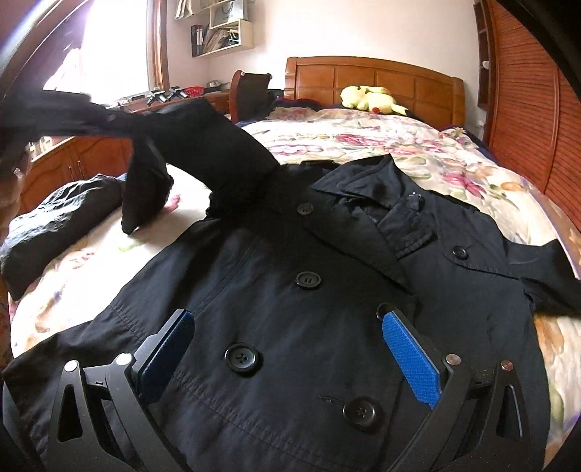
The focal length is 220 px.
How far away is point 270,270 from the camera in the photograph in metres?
0.227

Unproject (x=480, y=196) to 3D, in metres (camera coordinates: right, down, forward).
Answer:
(0.459, -0.126, 0.391)

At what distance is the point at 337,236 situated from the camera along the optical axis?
255 millimetres

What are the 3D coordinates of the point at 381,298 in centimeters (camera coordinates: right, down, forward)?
(8.3, 4.3, 18.8)

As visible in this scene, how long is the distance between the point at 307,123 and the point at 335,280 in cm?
112.2

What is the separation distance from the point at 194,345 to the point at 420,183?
514 mm

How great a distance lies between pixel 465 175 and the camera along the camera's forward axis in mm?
497

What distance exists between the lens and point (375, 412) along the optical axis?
0.107 m

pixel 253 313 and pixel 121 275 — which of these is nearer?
pixel 253 313

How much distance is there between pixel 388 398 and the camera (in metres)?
0.114

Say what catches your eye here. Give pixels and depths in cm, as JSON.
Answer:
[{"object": "wooden headboard", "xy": [378, 78], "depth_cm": 122.3}, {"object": "black double-breasted coat", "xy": [291, 309], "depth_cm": 18.9}, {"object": "yellow plush toy", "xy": [370, 98], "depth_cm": 119.4}, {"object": "large black button", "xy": [242, 358], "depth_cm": 15.0}, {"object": "floral bedspread", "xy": [363, 138], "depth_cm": 83.9}]

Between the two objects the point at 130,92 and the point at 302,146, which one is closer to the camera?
the point at 302,146

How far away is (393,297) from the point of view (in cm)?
18.8

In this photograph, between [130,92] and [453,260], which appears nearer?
[453,260]

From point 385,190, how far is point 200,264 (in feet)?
1.000

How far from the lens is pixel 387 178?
402mm

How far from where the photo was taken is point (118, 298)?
188mm

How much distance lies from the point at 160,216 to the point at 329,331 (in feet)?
1.067
